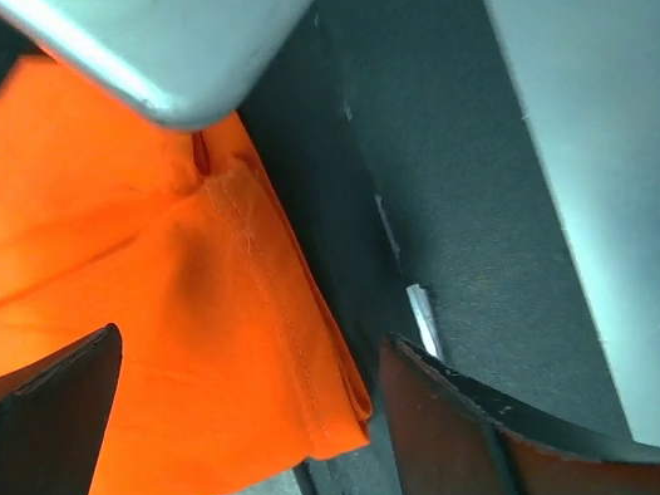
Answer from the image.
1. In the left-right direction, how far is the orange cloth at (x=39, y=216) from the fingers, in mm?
93 to the left
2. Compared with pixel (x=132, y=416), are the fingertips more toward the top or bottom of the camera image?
top
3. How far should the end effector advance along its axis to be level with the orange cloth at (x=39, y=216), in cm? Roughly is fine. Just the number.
7
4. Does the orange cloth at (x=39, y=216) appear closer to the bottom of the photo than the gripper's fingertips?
no
